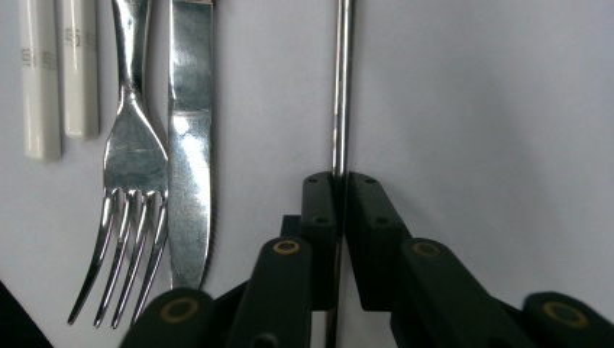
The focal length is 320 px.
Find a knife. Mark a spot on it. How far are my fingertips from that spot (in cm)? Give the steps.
Where the fingertips would meet: at (331, 192), depth ≈ 11.2 cm
Knife: at (190, 145), depth ≈ 10.2 cm
Ahead = object depth − fingertip depth = 10.2 − 11.2 = -1.0 cm
Right of the fingertips ≈ -4.6 cm
Down from the fingertips ≈ -1.6 cm
Distance = √(ahead² + right² + down²) = √((-1.0)² + (-4.6)² + (-1.6)²) = 5.0 cm
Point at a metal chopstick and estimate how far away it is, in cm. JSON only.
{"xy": [341, 87], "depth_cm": 10.1}
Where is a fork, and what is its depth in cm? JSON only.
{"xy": [133, 167], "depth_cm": 10.2}
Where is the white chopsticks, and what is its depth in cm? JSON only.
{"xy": [54, 80], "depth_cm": 10.0}
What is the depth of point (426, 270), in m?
0.060
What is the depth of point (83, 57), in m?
0.096
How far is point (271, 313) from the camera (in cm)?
4.9
